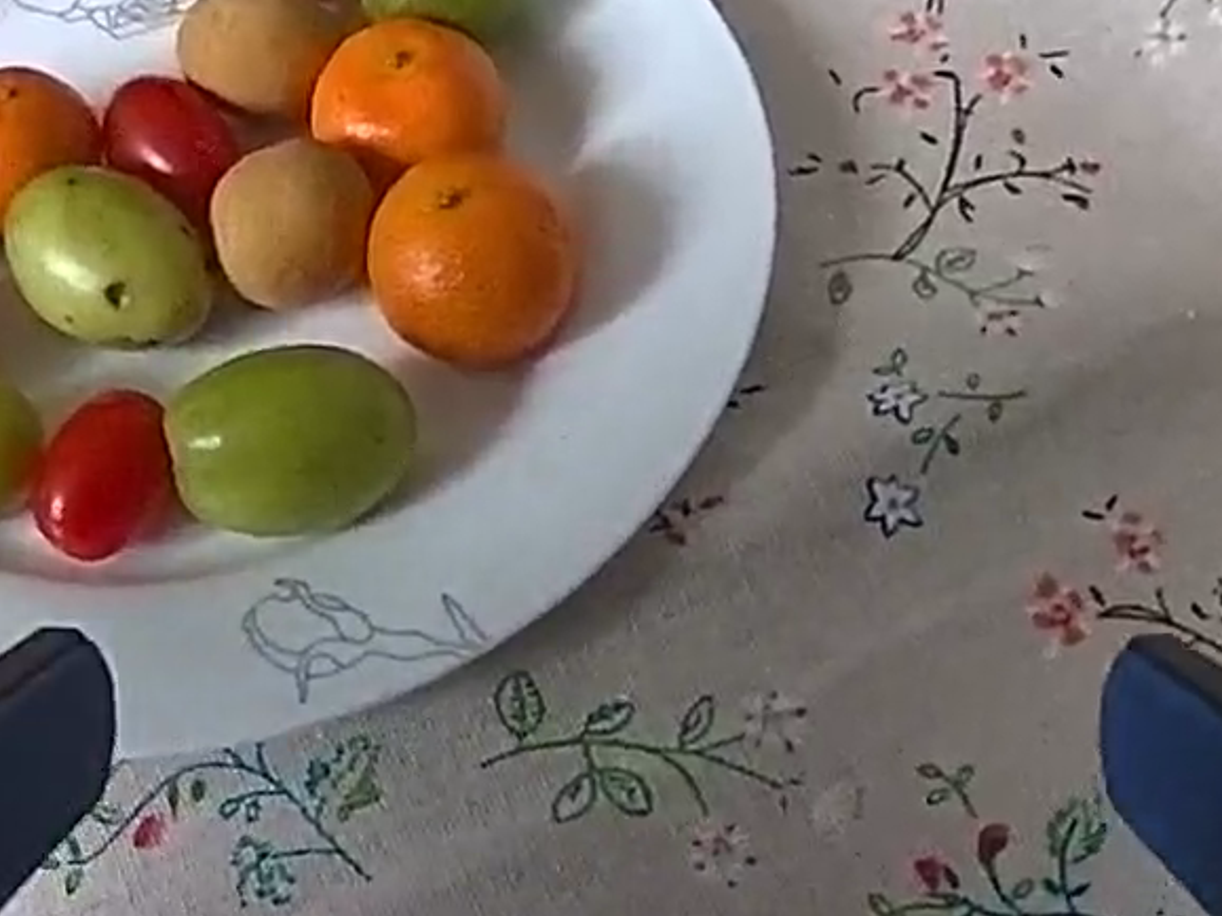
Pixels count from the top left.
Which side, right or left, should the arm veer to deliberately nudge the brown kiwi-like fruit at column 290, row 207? Left.
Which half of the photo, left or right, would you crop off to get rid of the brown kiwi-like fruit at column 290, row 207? Left.
